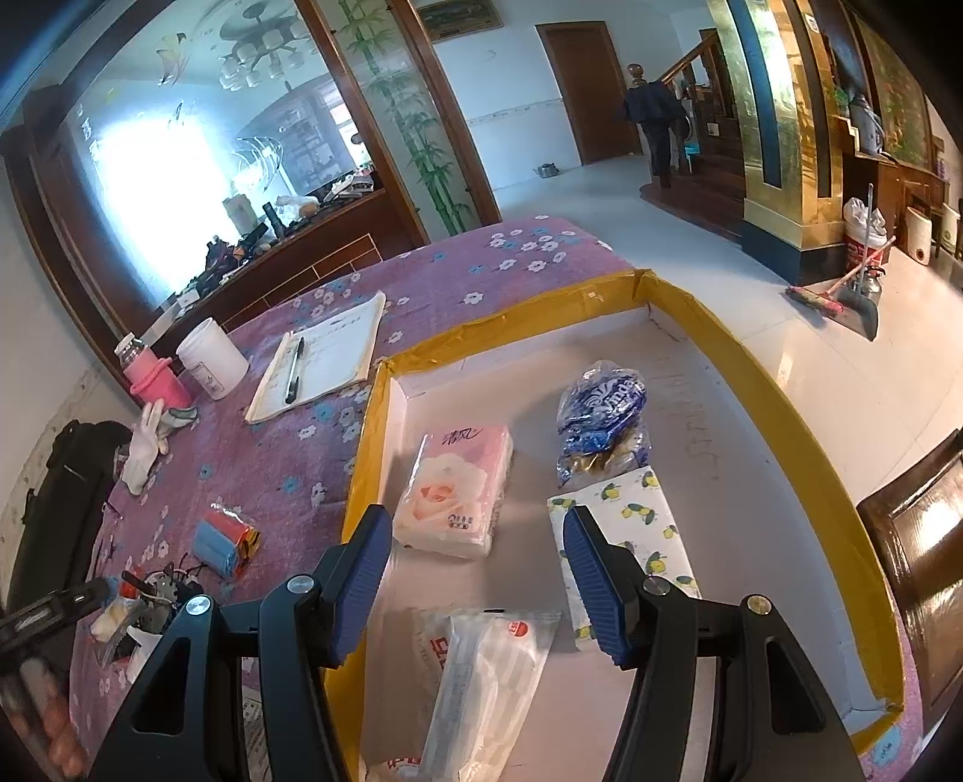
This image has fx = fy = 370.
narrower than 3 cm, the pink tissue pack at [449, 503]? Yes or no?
no
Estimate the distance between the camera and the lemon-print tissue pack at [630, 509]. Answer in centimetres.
14.9 cm from the camera.
